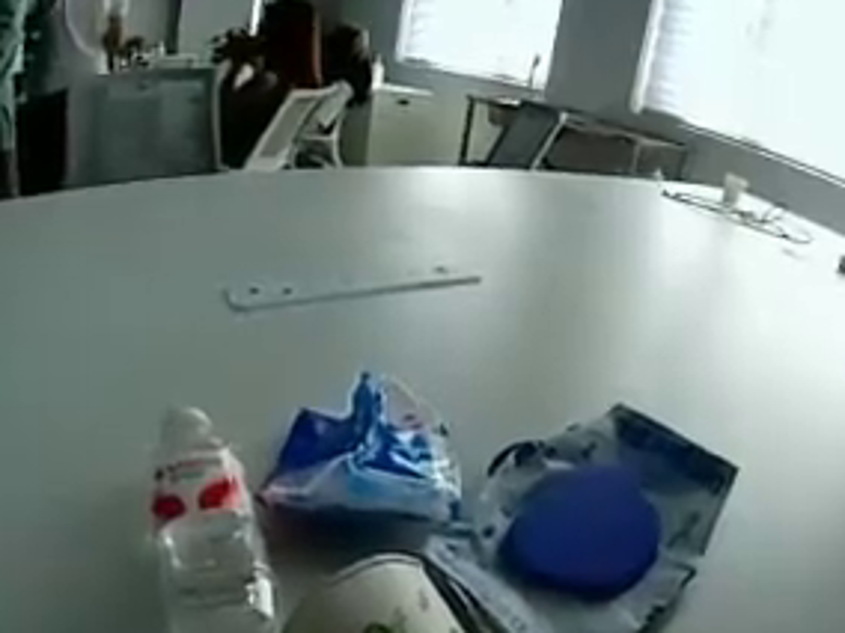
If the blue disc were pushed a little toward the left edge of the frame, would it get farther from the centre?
No.
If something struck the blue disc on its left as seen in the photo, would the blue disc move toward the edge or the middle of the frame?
The edge.
